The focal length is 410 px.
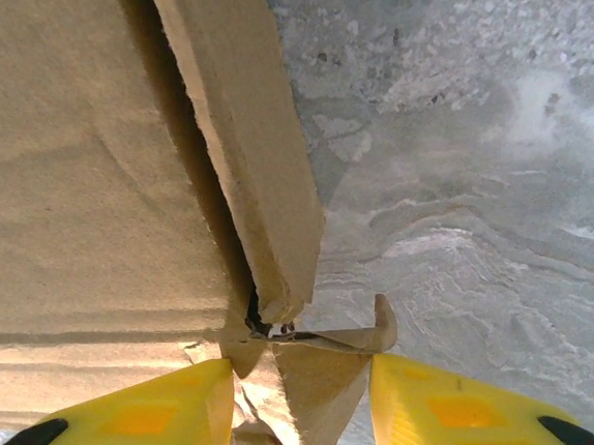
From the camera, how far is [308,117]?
111 mm

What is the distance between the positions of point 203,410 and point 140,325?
42mm

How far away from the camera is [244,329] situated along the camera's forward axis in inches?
3.58

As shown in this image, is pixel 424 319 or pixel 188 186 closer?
pixel 188 186

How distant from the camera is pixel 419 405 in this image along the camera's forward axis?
6.8 centimetres

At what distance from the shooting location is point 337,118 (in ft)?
0.360

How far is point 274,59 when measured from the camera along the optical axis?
0.099m

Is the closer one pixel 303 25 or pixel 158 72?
pixel 158 72

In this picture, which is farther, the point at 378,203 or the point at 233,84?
the point at 378,203

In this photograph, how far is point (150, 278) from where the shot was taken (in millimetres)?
93

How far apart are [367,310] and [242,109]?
0.088 m

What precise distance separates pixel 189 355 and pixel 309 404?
0.108ft

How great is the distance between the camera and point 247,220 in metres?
0.076

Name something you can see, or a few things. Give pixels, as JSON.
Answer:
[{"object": "paper box", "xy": [80, 150]}]

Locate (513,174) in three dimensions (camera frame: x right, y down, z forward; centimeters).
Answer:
(5.7, -1.3, 10.5)

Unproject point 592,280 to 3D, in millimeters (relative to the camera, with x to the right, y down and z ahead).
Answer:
(84, 17, 114)

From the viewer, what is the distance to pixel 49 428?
0.062 metres
